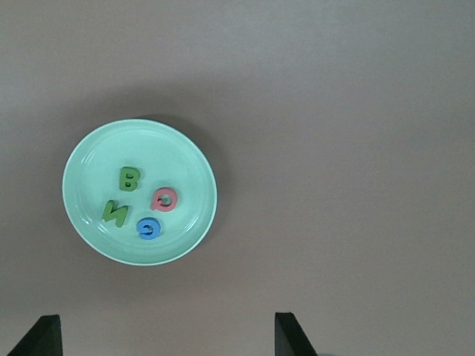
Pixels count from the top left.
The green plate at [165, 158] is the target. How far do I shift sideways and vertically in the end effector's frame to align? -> The gripper should go 2.0 centimeters left and 6.3 centimeters up.
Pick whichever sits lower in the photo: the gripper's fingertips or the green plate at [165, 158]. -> In the photo, the gripper's fingertips appear lower than the green plate at [165, 158].
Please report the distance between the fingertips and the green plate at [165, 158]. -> It's 31.7 centimeters.
